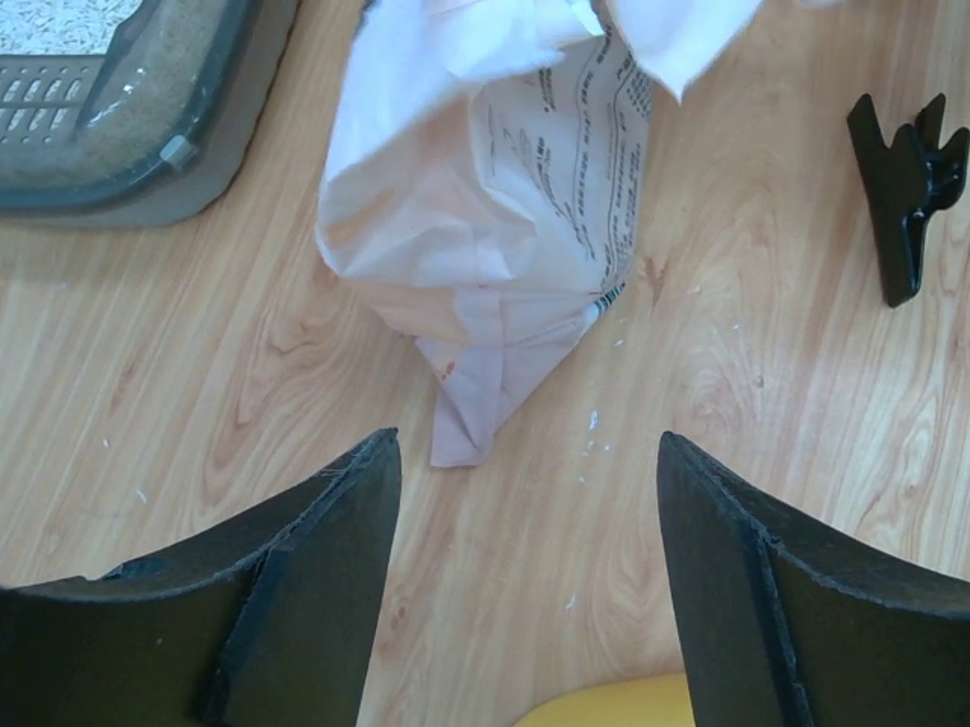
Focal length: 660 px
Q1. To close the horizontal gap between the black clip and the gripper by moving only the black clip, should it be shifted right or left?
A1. Left

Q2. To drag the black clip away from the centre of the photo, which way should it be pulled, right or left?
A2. Right

